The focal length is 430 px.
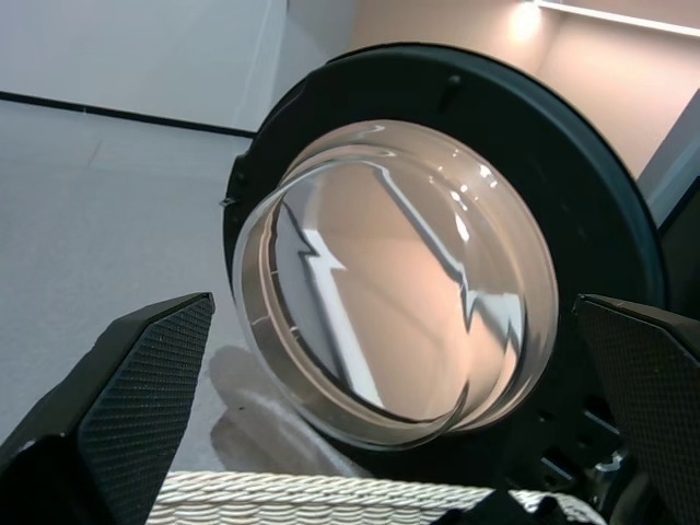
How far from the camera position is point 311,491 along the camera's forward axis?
0.26 meters

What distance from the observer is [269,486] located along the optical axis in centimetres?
24.8

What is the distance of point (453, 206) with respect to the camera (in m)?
0.29

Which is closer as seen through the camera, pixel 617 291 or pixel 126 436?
pixel 126 436

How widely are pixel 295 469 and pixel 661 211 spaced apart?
1.759ft

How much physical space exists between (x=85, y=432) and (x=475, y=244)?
0.865 feet

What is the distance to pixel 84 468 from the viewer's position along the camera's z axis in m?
0.06

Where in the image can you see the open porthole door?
(439, 275)

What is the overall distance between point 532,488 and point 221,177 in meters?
1.10

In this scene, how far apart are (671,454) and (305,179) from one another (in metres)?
0.30

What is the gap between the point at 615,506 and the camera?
319 millimetres

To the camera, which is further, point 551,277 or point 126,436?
point 551,277

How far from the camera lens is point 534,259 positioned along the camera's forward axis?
280 millimetres

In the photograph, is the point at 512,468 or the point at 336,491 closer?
the point at 336,491

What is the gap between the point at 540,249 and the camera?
0.28 metres

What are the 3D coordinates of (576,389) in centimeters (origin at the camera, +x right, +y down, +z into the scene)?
(16.7, 8.9, 30.6)

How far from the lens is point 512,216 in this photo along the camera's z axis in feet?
0.92

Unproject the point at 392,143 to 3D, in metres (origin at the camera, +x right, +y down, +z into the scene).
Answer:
(0.033, -0.086, 0.302)
